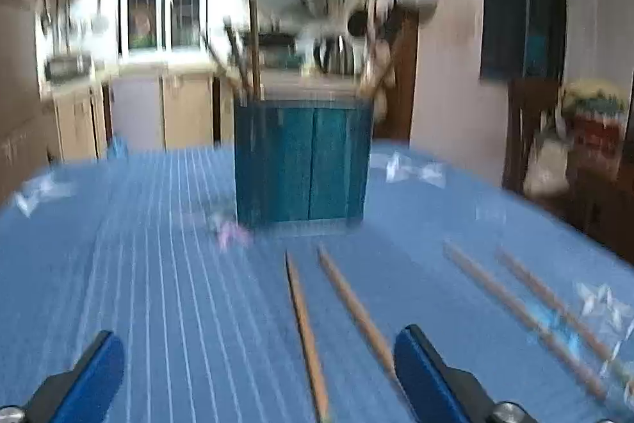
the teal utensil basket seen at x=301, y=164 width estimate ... 14.1 cm
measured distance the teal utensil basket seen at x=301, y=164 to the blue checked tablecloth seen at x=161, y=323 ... 20.5 cm
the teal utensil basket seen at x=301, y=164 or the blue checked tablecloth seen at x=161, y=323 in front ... the blue checked tablecloth
